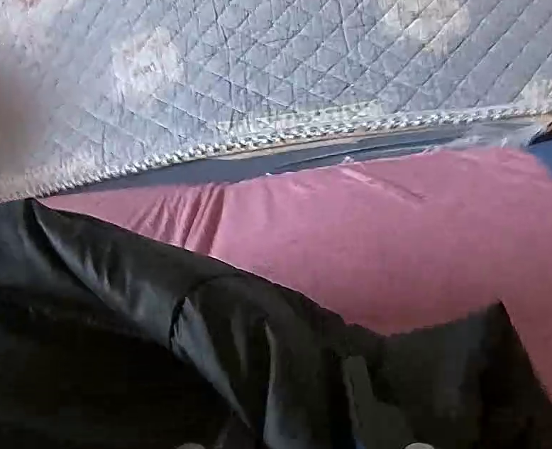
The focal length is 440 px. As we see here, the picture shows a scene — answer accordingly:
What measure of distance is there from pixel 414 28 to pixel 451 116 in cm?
9.9

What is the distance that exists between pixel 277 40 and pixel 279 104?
0.231 ft

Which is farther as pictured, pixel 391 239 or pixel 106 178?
pixel 106 178

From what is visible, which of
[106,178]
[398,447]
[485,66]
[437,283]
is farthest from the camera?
[106,178]

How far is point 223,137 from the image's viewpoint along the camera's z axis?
1.353 ft

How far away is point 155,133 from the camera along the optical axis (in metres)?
0.430

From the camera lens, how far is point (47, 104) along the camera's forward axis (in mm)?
478

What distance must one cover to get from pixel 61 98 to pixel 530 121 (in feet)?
1.711

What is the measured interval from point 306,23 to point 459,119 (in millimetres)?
178

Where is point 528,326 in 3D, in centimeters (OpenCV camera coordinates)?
(12.8, 5.0, 18.9)

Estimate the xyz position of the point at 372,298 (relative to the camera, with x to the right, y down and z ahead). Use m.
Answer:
(0.053, 0.041, 0.232)

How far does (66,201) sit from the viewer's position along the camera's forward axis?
41.2 cm

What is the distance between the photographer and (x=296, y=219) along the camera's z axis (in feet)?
1.014

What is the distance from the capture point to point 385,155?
388 mm

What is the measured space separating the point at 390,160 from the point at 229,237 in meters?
0.152

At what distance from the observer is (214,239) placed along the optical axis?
1.090 ft

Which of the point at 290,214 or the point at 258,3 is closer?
the point at 290,214

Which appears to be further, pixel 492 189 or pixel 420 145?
pixel 420 145

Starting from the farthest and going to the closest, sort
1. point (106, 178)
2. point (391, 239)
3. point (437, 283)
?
1. point (106, 178)
2. point (391, 239)
3. point (437, 283)

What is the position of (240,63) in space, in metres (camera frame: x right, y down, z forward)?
(-0.038, -0.164, 0.422)

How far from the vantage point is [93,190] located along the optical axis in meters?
0.429

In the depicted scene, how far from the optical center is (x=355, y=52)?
0.401m

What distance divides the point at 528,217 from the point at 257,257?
185 millimetres
